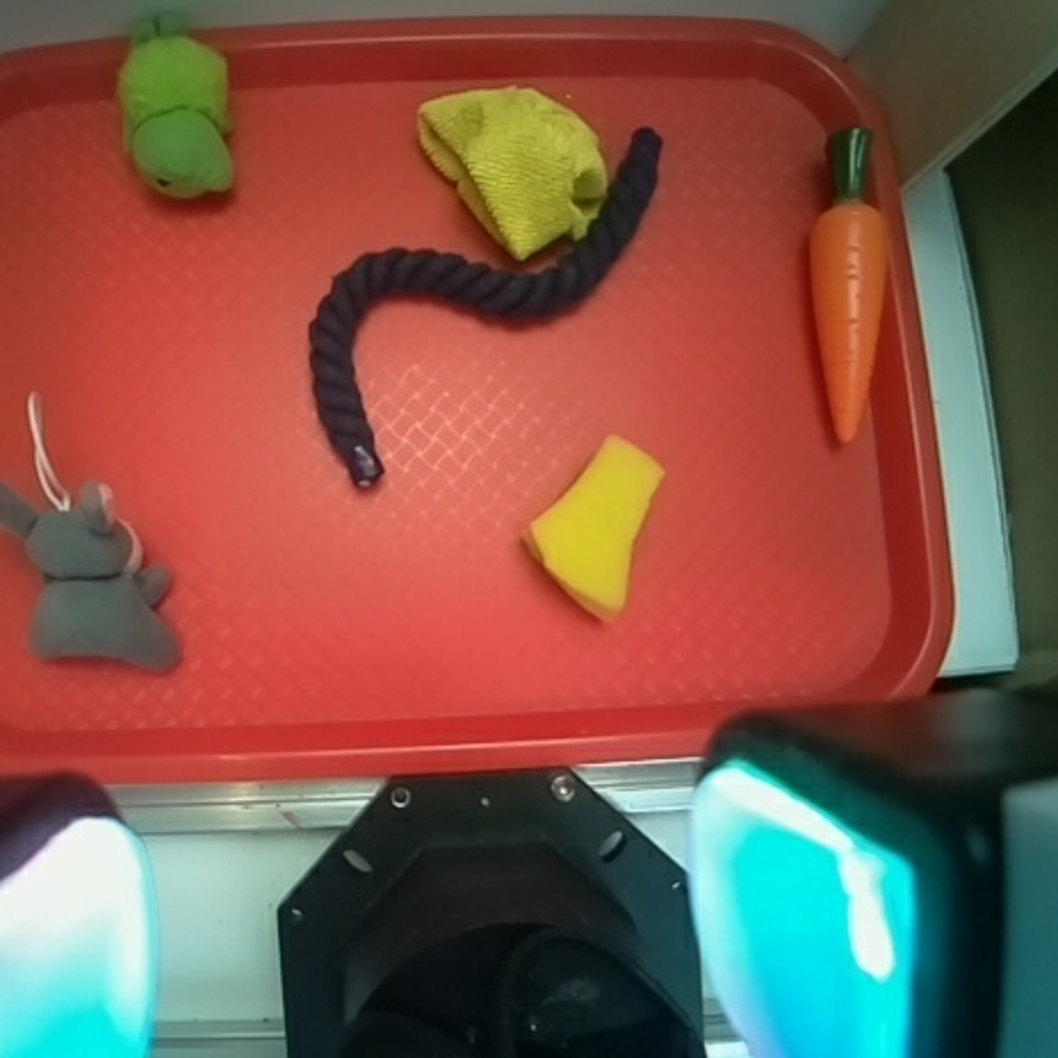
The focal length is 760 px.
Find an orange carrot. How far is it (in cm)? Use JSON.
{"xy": [847, 286], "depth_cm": 29.5}
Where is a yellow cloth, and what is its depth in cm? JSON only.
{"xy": [516, 160], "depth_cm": 27.1}
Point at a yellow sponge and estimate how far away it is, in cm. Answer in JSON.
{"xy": [598, 530], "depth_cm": 27.3}
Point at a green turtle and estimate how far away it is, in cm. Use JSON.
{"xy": [176, 110], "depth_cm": 28.5}
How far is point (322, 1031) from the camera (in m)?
0.263
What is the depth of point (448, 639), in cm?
29.8
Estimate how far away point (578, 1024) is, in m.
0.213
